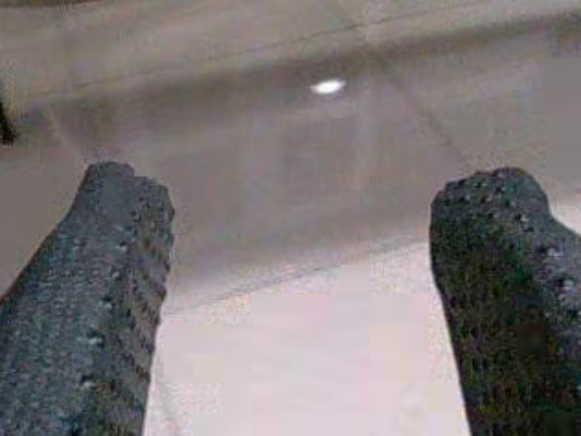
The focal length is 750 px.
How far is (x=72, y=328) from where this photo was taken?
66 mm

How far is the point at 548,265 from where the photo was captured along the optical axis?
77mm

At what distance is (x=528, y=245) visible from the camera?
0.268 ft

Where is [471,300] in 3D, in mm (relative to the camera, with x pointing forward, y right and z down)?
(90, 21, 9)

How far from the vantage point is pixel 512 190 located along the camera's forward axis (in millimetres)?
101

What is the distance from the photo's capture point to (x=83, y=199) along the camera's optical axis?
89 millimetres

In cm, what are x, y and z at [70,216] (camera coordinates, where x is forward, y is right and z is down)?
(8.5, -2.5, 0.0)

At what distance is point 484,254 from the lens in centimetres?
8.8

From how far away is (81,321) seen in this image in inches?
2.64

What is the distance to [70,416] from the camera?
62 mm

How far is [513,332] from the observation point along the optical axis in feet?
0.256
